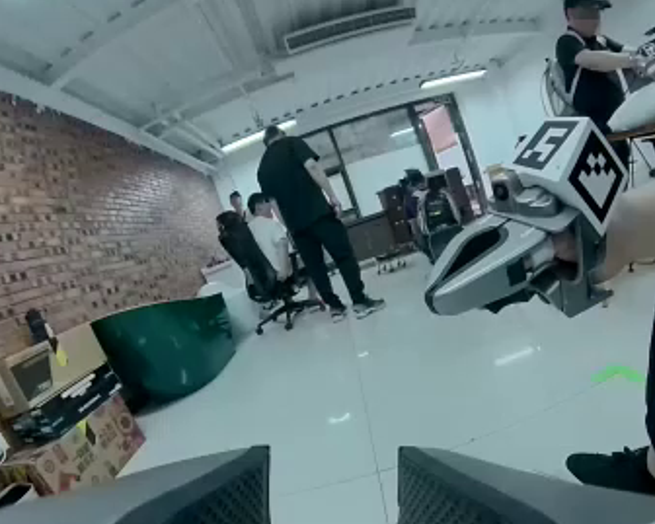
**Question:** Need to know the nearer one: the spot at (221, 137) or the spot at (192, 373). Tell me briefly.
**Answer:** Closer: the spot at (192, 373)

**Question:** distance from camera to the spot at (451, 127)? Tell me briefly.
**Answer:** It's 5.21 m away.

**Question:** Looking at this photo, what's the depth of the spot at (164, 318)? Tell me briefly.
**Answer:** Approximately 1.62 m.

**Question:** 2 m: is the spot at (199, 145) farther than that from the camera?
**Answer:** yes

